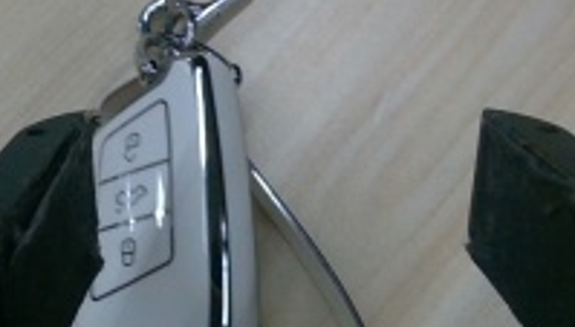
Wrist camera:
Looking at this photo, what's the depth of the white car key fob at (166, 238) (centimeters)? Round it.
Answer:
That's 12 cm.
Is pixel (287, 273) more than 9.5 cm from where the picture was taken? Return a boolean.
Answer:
true
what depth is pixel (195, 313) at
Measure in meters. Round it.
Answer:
Looks like 0.12 m.
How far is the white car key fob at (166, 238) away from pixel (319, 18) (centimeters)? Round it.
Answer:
roughly 8 cm
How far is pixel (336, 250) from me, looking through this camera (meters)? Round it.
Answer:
I'd say 0.15 m.
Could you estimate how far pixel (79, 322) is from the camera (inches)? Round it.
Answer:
Approximately 5 in.
